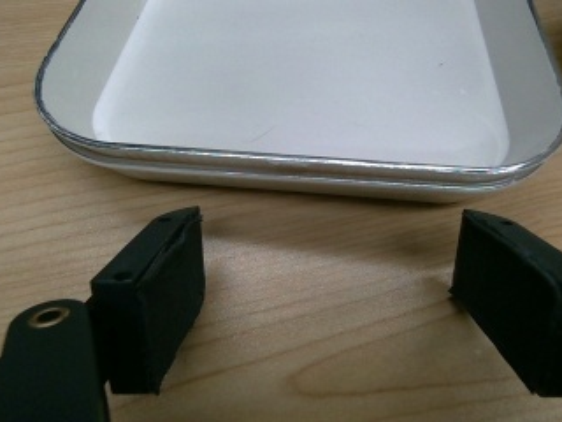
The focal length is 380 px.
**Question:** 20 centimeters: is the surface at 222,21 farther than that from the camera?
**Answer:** nope

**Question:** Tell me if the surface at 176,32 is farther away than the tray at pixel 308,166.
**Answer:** yep

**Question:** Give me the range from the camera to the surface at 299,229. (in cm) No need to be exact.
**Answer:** 11 centimeters or so.

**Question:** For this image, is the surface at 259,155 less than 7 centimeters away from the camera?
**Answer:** nope

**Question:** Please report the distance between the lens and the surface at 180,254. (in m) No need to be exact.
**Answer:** Around 0.08 meters.

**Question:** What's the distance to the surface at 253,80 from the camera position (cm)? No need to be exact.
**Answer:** I'd estimate 14 centimeters.

